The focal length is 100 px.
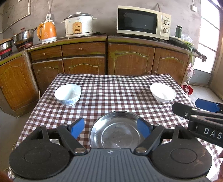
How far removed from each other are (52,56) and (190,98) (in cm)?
184.7

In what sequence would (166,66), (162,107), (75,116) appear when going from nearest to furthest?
(75,116) < (162,107) < (166,66)

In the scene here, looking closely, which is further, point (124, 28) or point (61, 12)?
point (61, 12)

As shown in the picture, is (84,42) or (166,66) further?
(166,66)

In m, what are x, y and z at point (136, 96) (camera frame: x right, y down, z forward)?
(0.133, 0.005, 0.539)

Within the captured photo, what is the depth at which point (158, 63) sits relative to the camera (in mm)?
781

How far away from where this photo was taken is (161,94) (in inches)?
21.45

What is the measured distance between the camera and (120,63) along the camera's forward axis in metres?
0.804

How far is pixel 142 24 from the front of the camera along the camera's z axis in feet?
2.181

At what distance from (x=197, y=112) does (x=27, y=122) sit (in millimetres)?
546

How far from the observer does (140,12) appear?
0.603m

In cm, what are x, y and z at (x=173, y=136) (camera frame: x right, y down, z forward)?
(5.2, 3.4, 6.9)

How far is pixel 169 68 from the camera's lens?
800 millimetres

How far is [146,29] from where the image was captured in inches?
27.00

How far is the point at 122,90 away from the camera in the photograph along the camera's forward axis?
57.4cm

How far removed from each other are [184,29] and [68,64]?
4.972ft

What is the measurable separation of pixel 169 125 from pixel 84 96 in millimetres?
431
